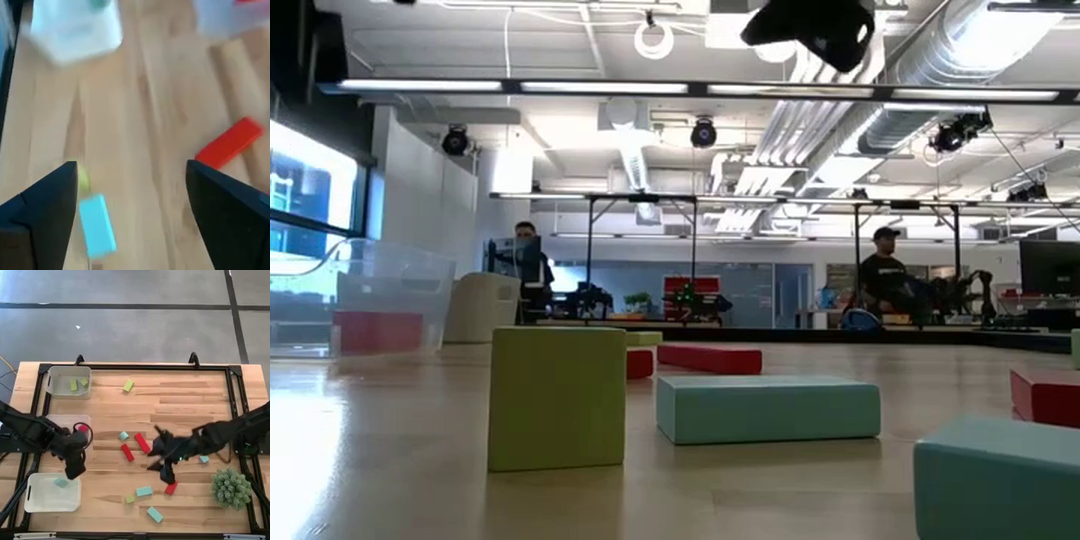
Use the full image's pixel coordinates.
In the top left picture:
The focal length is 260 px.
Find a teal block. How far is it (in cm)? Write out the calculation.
Pixel: (98, 227)
Edge pixels: (82, 228), (111, 223)
Size in pixels = √((111 - 82)² + (228 - 223)²) = 29 px
Real size ≈ 3.1 cm
Distance = focal length × real size / size in pixels = 260 × 3.1 / 29 = 27.8 cm
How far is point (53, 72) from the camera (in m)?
0.419
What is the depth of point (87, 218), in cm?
27.9
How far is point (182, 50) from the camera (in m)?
0.370
